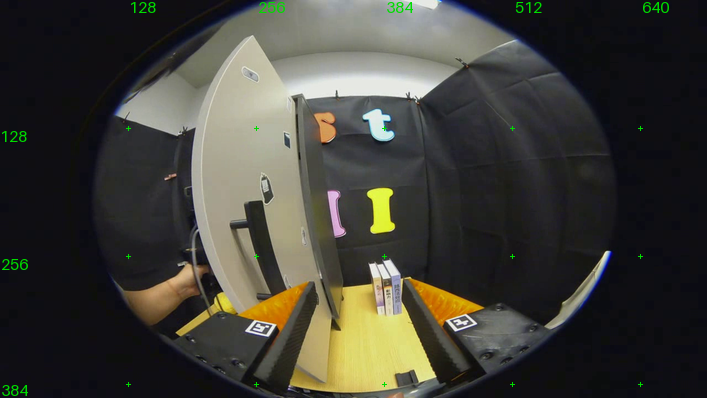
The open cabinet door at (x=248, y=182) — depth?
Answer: 7.3 inches
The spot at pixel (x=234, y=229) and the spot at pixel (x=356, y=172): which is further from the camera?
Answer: the spot at pixel (x=356, y=172)
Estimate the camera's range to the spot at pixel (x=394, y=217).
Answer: 44.7 inches
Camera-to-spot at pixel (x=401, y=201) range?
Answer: 44.8 inches
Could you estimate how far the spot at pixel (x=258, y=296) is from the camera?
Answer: 5.6 inches
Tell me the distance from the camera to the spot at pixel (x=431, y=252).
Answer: 45.3 inches
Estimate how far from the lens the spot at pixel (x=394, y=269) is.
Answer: 25.0 inches
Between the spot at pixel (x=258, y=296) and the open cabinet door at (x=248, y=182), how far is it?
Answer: 5.8 inches
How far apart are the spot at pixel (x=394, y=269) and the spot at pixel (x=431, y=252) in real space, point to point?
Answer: 26.0 inches
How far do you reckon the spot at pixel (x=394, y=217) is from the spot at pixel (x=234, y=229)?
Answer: 41.9 inches
